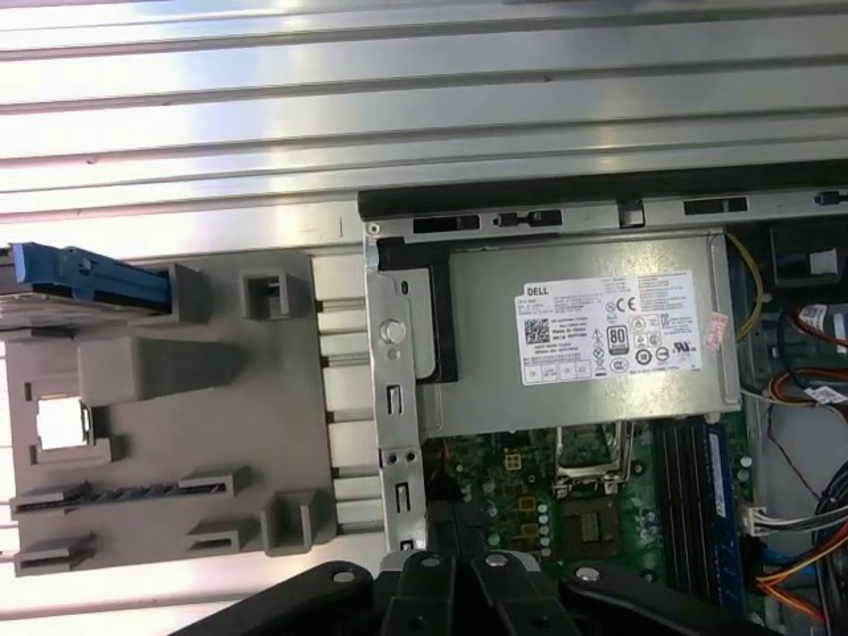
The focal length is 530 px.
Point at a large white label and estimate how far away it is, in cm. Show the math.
Location: (616, 325)
Opposite edges: (518, 335), (695, 318)
Size in pixels = √((695 - 518)² + (335 - 318)²) = 178 px
Actual size ≈ 7.6 cm
Distance = focal length · actual size / size in pixels = 530 · 7.6 / 178 = 22.6 cm
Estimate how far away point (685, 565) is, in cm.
35.4
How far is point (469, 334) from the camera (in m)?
0.220
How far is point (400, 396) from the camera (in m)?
0.205
